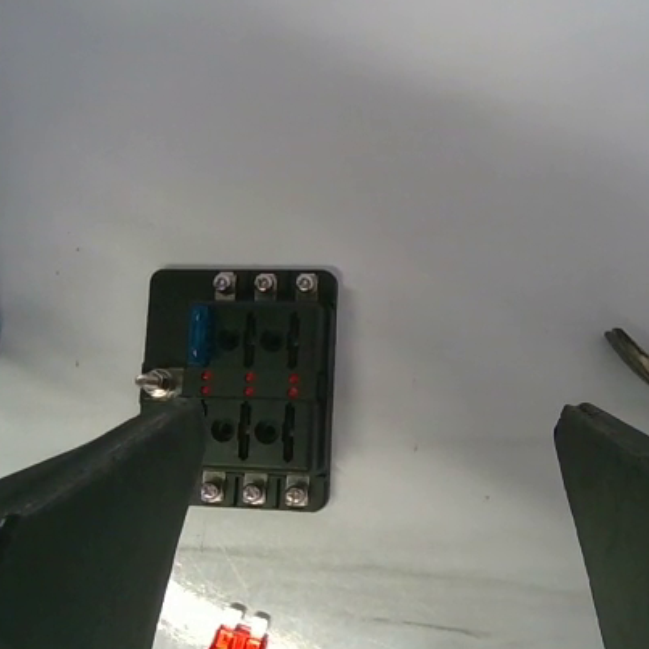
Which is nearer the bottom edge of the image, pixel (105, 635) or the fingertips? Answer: Pixel (105, 635)
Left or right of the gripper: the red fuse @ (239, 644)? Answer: Left
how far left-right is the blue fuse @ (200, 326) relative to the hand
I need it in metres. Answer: 0.058m left
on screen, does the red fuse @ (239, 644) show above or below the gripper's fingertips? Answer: Below
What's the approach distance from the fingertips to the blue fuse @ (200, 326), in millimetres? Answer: 55mm
